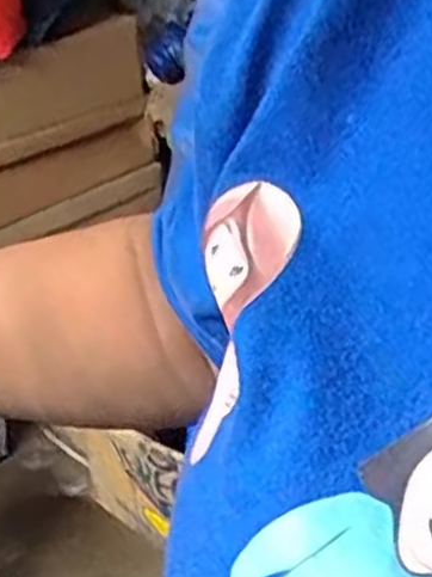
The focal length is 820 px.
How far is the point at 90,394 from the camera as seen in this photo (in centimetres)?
37.6

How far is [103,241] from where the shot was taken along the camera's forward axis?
0.388 meters

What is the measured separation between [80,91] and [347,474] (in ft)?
3.494

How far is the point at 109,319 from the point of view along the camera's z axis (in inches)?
14.84

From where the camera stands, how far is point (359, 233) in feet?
0.682

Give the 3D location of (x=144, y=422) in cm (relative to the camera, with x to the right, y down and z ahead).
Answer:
(-3.5, 6.6, 40.0)

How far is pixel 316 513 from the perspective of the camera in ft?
0.565

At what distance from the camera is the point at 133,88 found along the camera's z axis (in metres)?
1.238

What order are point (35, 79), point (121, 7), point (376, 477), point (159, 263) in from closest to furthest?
point (376, 477), point (159, 263), point (35, 79), point (121, 7)

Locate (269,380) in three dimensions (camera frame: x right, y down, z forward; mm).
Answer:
(12, 22, 195)

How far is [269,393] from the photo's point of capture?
193 mm

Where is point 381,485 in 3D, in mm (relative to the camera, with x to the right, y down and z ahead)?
(35, 42, 172)

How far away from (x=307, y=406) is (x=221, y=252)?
0.056 m

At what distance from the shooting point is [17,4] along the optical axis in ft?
3.479

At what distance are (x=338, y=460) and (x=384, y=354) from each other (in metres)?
0.027

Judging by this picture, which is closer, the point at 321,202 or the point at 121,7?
the point at 321,202

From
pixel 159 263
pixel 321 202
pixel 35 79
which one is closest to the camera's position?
pixel 321 202

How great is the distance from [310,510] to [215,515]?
0.106ft

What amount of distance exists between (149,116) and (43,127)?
0.191m

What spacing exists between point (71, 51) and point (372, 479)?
106.6 cm

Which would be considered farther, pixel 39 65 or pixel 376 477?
pixel 39 65

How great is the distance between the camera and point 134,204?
4.184 feet

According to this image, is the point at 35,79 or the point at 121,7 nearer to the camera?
the point at 35,79
